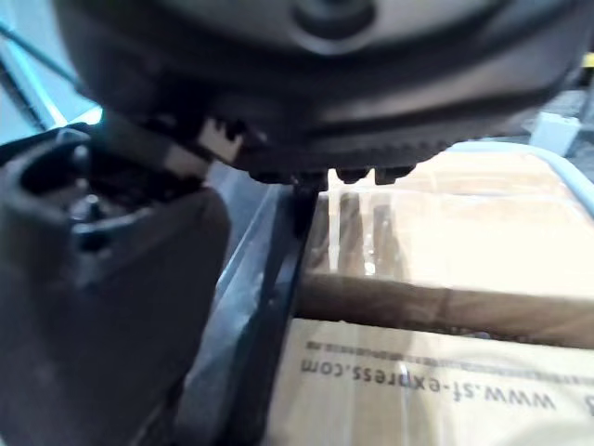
Distance of the spot at (338,328) from the lens?
1. 13 centimeters 2. 7 centimeters 3. 27 centimeters 4. 3 centimeters
Answer:
1
How much is the distance from the spot at (348,166) to the spot at (443,32)?
1. 7 centimeters 2. 2 centimeters 3. 3 centimeters 4. 1 centimeter
Answer:
3
Distance between the spot at (338,328) and the spot at (508,333) please
1. 9 centimeters 2. 32 centimeters 3. 17 centimeters 4. 62 centimeters
Answer:
1
Which lies at a shorter distance from the camera: the spot at (235,194) or the spot at (421,346)?
1. the spot at (235,194) 2. the spot at (421,346)
Answer:
2
